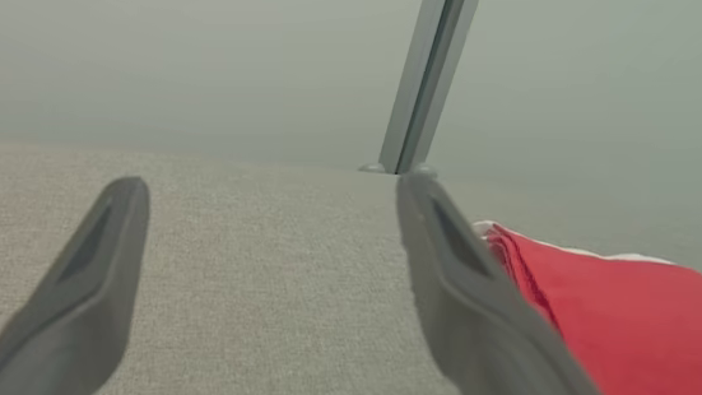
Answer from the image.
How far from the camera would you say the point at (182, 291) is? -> approx. 31.0 centimeters
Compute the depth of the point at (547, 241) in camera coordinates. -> approx. 45.3 centimeters
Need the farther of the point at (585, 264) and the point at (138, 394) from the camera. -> the point at (585, 264)
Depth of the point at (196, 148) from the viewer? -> approx. 74.4 centimeters
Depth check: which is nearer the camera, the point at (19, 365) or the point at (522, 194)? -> the point at (19, 365)
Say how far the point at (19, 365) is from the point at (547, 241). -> approx. 42.2 centimeters
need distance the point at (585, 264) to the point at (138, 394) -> approx. 23.0 centimeters
